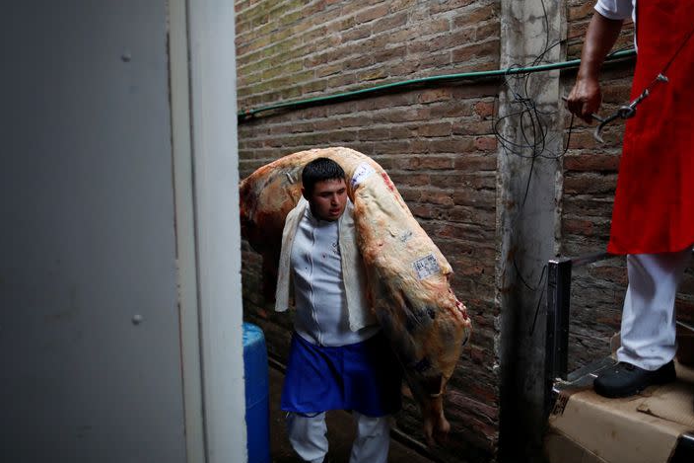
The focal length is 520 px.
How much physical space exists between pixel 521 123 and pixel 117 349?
2618 mm

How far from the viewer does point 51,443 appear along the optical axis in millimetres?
770

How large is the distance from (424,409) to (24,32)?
240 centimetres

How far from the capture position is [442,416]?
8.54 ft

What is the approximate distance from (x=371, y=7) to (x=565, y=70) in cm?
151

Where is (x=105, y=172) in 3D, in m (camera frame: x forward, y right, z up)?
(0.76, -0.35, 0.09)

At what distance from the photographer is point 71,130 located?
734 mm

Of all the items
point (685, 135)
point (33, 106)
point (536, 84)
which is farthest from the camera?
point (536, 84)

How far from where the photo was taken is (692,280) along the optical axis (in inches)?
89.7

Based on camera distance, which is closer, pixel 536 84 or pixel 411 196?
pixel 536 84

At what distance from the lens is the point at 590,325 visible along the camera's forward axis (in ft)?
8.78

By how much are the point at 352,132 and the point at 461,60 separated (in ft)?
3.54

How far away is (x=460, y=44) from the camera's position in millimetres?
3031

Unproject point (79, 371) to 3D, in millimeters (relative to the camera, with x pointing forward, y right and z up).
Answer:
(777, -393, -206)

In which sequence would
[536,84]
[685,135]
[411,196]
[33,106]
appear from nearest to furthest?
[33,106] → [685,135] → [536,84] → [411,196]

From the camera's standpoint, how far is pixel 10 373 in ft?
2.41

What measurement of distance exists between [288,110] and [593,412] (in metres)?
3.65

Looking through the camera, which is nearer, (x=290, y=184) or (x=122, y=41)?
(x=122, y=41)

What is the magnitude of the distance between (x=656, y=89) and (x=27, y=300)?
1666 millimetres

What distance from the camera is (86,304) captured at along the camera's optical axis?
774 mm

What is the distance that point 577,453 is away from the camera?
1491 mm

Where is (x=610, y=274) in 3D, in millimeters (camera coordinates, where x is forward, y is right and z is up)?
(2576, 1319, -217)

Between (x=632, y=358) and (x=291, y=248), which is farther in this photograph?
(x=291, y=248)
